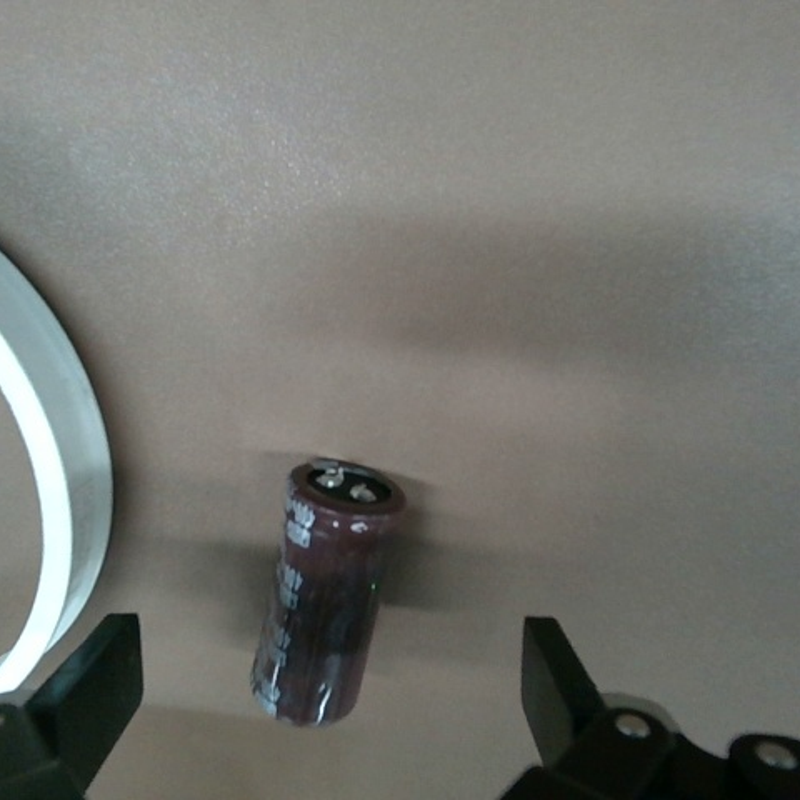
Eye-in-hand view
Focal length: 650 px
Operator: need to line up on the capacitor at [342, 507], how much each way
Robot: right 4 mm, up 40 mm
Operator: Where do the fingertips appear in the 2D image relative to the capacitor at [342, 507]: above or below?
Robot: below
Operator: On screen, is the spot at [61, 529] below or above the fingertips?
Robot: above
